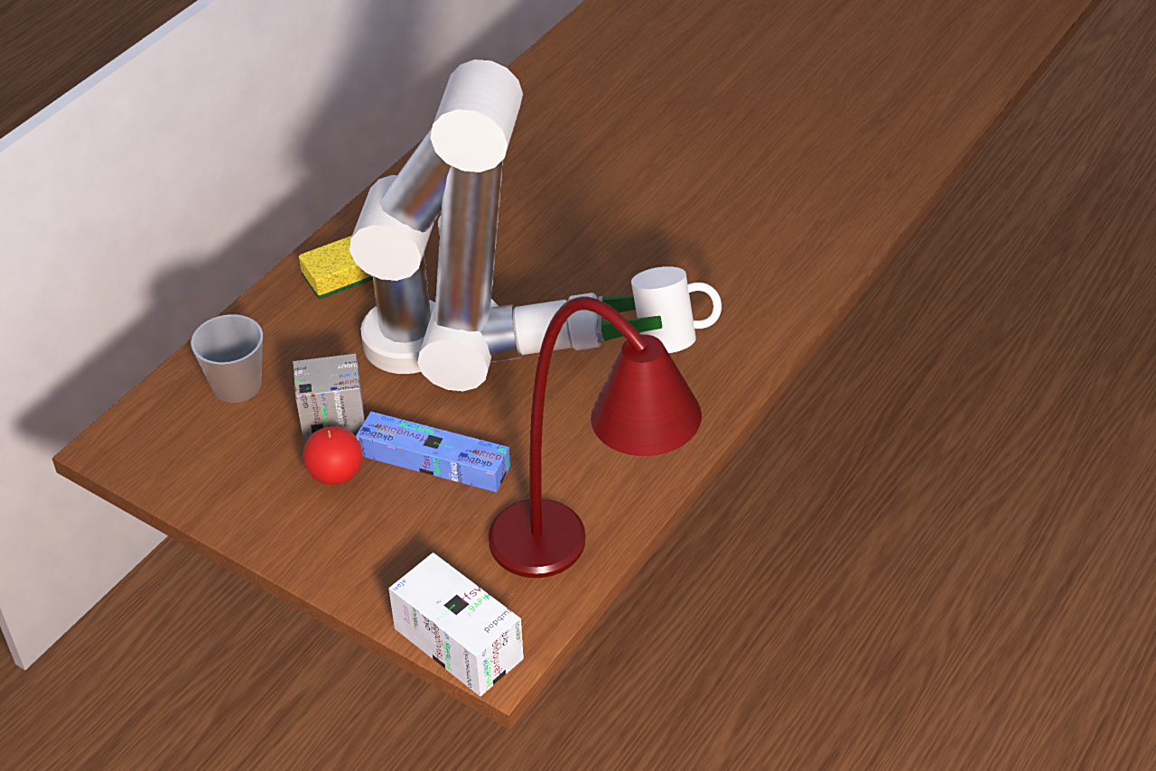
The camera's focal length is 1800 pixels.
[request] If you measured straight from the sponge seen at (331, 269) to point (872, 708) with a ruler, what would you get (metres)?
[reply] 1.00 m.
[request] Can you tell if the sponge seen at (331, 269) is more than 1.6 m away from the camera?
[reply] Yep.
[request] What's the camera depth reading for the mug seen at (671, 305) (metres)?
[reply] 2.13 m.
[request] Does the cup seen at (230, 356) appear closer to the camera than point (1088, 265) in this picture?
[reply] Yep.
